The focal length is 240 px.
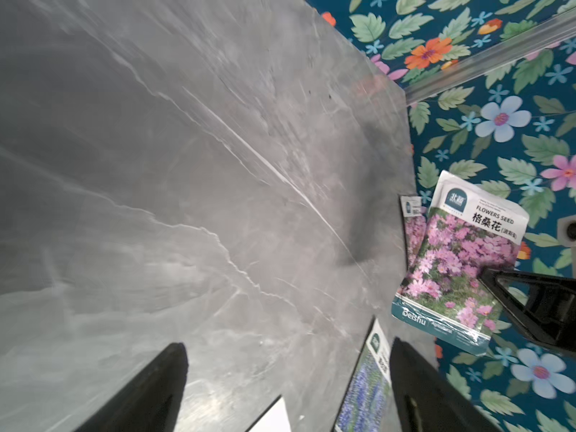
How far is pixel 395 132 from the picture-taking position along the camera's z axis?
533 mm

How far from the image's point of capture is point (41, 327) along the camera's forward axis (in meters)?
0.13

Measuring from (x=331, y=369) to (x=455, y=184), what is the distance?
25.1cm

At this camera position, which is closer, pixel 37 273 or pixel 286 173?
pixel 37 273

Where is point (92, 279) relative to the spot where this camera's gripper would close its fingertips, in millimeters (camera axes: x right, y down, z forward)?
(-120, -15, 53)

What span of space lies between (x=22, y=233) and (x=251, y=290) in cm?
15.3

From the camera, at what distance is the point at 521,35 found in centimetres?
46.6

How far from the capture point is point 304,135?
0.30 metres

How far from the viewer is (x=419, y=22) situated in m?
0.42

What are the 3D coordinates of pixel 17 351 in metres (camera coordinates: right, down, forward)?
(-0.136, 0.064, 0.125)

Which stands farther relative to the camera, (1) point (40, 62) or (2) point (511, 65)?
(2) point (511, 65)

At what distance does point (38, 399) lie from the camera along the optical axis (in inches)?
5.03

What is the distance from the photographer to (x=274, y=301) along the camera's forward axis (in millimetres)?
242

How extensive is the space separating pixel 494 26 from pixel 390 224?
1.321 feet

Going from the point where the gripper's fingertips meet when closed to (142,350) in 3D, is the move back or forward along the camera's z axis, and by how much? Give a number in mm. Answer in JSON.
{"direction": "forward", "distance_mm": 67}

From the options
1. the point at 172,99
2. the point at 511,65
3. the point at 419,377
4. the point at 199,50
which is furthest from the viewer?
the point at 511,65

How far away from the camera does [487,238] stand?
0.843ft

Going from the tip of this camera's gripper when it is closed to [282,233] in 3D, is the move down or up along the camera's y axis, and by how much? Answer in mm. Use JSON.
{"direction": "up", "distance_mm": 34}

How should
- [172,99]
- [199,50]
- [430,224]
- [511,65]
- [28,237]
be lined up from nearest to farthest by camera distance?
1. [28,237]
2. [172,99]
3. [199,50]
4. [430,224]
5. [511,65]

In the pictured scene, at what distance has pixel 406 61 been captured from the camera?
1.671 ft

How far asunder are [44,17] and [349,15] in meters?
0.40

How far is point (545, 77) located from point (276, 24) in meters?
0.55

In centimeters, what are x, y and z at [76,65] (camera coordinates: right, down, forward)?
(-13.1, -8.8, 15.4)

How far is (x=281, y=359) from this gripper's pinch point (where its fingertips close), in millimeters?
168

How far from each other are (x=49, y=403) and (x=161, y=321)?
2.38 inches

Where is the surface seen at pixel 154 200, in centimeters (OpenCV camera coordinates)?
(-9.6, -1.0, 17.7)

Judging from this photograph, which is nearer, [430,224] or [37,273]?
[37,273]
